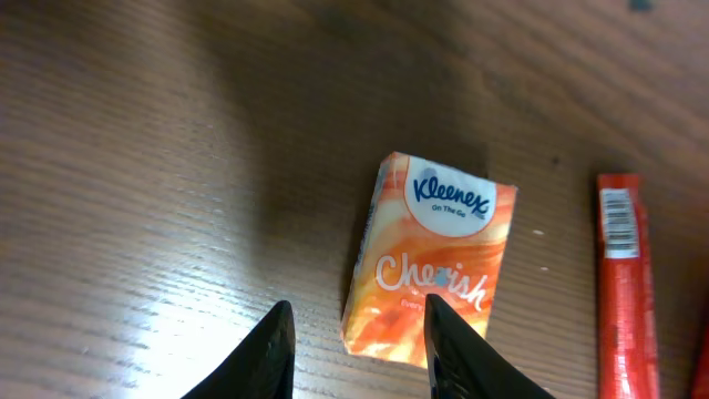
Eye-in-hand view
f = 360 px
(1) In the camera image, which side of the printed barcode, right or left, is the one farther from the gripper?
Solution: Right
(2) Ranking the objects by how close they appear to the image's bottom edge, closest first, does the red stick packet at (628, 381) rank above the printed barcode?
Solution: Yes
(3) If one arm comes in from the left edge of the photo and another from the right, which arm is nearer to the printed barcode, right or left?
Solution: Right
